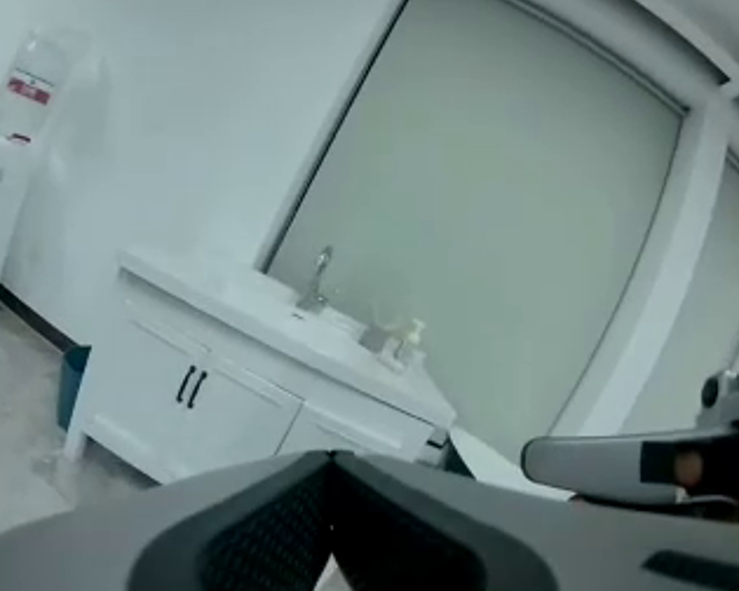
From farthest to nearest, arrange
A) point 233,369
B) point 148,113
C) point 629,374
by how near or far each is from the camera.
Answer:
point 629,374
point 148,113
point 233,369

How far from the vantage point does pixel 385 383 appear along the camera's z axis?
0.89 m

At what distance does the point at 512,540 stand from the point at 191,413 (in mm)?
1022

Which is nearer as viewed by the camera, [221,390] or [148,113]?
[221,390]

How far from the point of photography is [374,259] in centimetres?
149.5

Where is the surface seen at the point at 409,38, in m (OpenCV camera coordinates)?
(0.211, -1.177, 1.417)

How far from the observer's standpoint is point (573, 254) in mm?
1532

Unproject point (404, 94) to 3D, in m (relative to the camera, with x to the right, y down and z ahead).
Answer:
(0.171, -0.883, 1.440)

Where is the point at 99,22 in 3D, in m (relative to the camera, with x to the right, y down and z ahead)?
(-1.305, -1.383, 1.182)

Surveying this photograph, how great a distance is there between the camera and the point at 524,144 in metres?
1.48

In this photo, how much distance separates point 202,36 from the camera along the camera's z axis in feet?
4.01

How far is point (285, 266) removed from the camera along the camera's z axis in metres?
1.48

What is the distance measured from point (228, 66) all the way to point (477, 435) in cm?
197.0

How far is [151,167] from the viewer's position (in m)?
1.27

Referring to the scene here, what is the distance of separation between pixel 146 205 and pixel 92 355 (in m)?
0.72

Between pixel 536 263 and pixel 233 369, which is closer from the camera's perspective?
pixel 233 369

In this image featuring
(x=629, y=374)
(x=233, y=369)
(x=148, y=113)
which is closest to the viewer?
(x=233, y=369)

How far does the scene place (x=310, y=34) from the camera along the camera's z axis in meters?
1.24

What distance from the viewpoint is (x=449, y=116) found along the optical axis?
57.23 inches

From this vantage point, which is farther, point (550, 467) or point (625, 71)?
point (625, 71)

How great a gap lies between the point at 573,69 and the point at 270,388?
192.6cm

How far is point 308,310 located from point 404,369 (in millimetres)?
417

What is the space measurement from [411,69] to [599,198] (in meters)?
1.05
